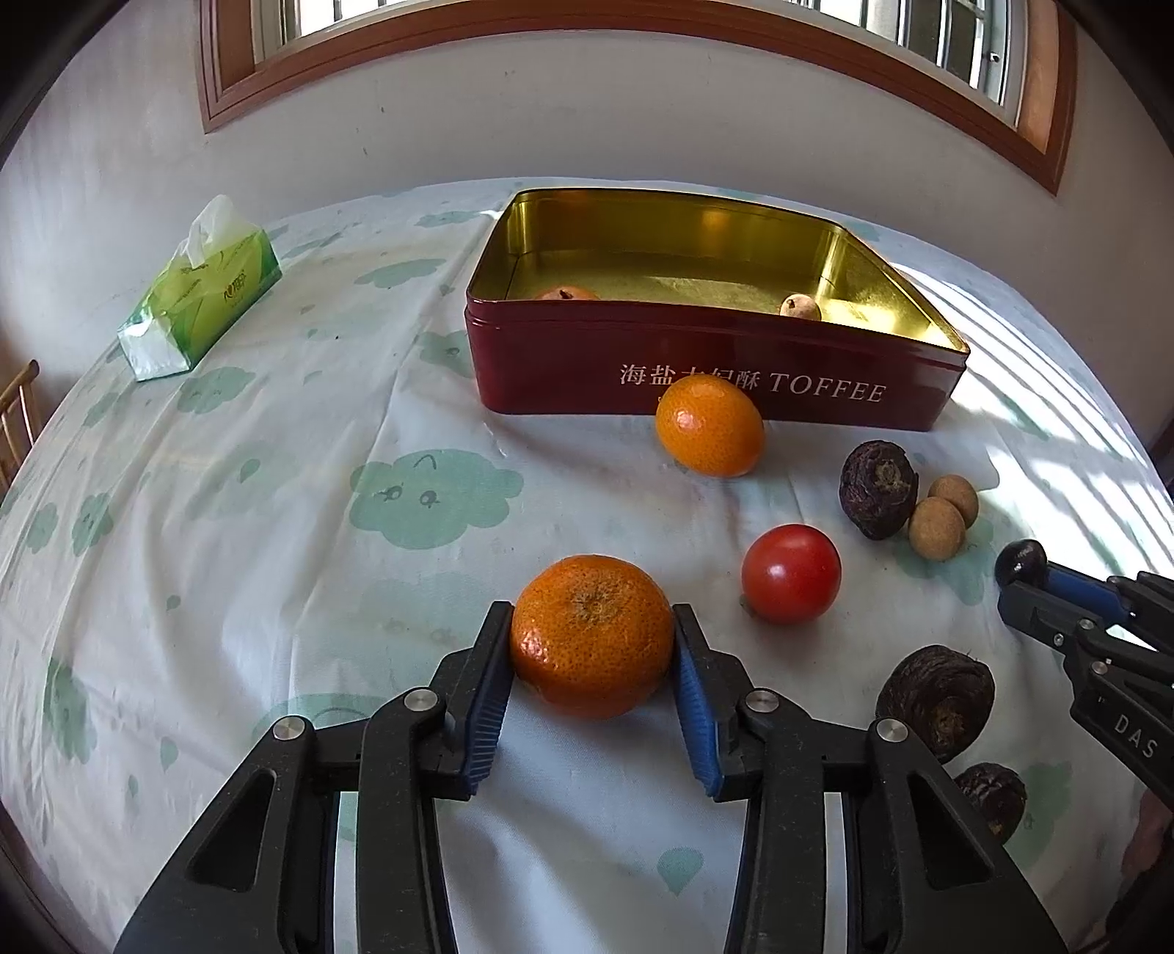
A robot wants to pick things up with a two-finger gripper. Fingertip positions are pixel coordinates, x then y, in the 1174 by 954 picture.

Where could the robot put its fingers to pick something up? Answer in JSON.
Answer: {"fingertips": [[810, 453], [972, 574]]}

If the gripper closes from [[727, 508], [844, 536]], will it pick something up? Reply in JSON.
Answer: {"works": false, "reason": "misses"}

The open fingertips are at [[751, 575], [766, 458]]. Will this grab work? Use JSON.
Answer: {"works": false, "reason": "finger_hits_object"}

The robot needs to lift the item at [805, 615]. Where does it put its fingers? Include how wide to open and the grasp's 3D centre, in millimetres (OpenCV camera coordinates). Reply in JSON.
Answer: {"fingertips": [[714, 569], [842, 605]], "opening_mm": 45, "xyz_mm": [59, 28, 127]}

